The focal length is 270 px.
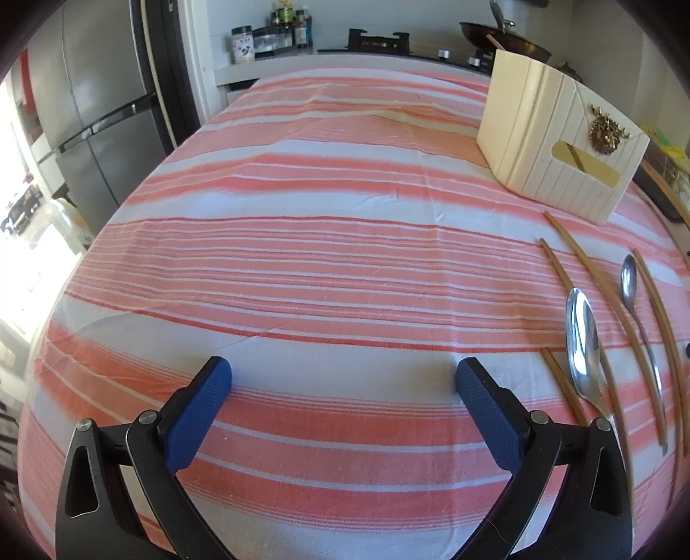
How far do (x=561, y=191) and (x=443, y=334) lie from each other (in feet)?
0.639

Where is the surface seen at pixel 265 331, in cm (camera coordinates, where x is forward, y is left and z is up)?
(12.0, 3.6, -2.1)

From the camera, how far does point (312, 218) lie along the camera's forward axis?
0.163 meters

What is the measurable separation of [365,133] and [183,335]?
24.1cm

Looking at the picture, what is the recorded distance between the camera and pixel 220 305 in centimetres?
12.7

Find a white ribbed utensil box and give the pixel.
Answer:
(561, 142)

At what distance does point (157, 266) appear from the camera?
5.63 inches

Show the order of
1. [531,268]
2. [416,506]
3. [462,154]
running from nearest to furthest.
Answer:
[416,506] < [531,268] < [462,154]

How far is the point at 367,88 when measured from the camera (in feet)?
1.216

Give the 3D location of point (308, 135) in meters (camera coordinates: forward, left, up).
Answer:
(0.236, 0.034, 0.150)

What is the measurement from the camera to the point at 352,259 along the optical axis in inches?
5.68

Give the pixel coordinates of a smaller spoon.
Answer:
[630,284]

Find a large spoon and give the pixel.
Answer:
(582,345)

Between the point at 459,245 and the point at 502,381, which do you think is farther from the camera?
the point at 459,245

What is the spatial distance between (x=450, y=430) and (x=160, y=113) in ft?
2.787

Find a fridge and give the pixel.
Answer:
[95,108]

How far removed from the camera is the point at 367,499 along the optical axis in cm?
7.7

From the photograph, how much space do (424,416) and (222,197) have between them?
192mm

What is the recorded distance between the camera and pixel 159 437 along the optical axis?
0.055m

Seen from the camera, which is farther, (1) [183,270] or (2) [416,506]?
(1) [183,270]

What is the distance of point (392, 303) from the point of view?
12.8cm
